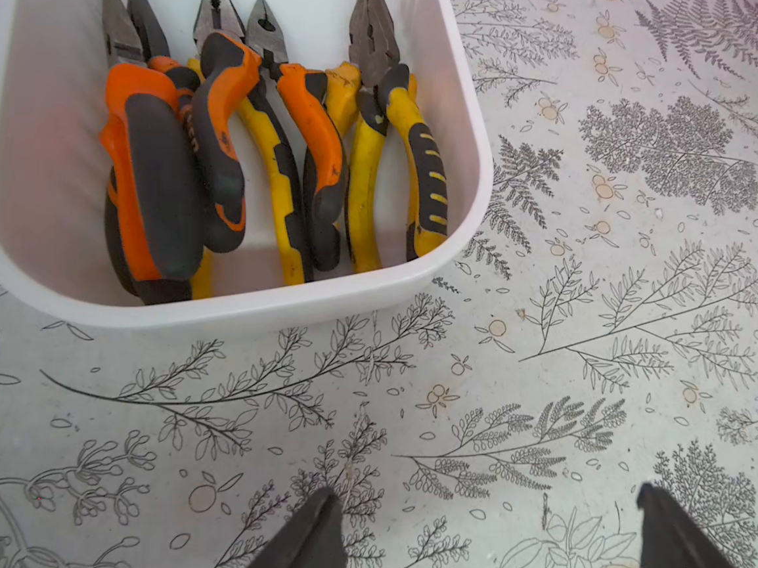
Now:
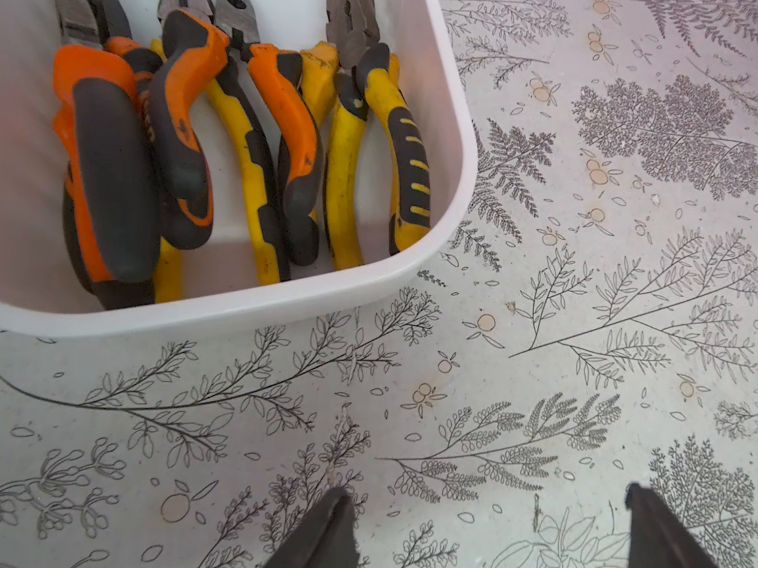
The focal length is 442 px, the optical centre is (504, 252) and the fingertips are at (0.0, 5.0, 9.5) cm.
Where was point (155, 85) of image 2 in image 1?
[197, 100]
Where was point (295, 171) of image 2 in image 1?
[322, 181]
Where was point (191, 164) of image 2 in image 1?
[232, 172]
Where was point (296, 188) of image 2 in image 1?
[324, 197]
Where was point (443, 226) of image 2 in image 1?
[459, 235]
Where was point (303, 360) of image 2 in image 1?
[324, 361]
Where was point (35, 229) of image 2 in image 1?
[80, 231]
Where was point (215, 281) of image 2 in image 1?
[244, 282]
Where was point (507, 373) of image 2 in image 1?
[517, 376]
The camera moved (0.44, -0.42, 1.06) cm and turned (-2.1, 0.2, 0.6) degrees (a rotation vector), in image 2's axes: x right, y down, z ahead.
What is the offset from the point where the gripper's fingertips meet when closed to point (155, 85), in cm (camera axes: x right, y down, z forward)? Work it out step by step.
Same point in image 1: (197, 100)
Lens distortion: small
Without the rotation = (197, 100) rotated by (2.1, -0.2, -0.6) degrees = (189, 85)
Parallax in x = 189 - 155 = 34 px
Pixels from centre = 189 - 504 = -315 px
Depth = (focal length × move right - pixels from centre × move ahead) / parallax = (442 × 0.44 - (-315) × 1.06) / 34 = (194.48 - (-333.9)) / 34 = 528.38 / 34 = 15.5 cm
Right of the camera ≈ -12.2 cm
Down from the camera ≈ -5.5 cm
Offset = (right, down, depth) - fingertips = (-12.2, -5.5, 15.5) - (0.0, 5.0, 9.5) = (-12.2, -10.5, 6.0) cm
Between the fingers? no
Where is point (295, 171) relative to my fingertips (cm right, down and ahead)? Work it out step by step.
Same point in image 1: (322, 181)
Lens distortion: small
Without the rotation = (322, 181) rotated by (2.1, -0.2, -0.6) degrees = (318, 166)
Parallax in x = 318 - 295 = 23 px
Pixels from centre = 318 - 504 = -186 px
Depth = (focal length × move right - pixels from centre × move ahead) / parallax = (442 × 0.44 - (-186) × 1.06) / 23 = (194.48 - (-197.16)) / 23 = 391.64 / 23 = 17.0 cm
Right of the camera ≈ -8.0 cm
Down from the camera ≈ -2.9 cm
Offset = (right, down, depth) - fingertips = (-8.0, -2.9, 17.0) - (0.0, 5.0, 9.5) = (-8.0, -7.9, 7.5) cm
Between the fingers? no
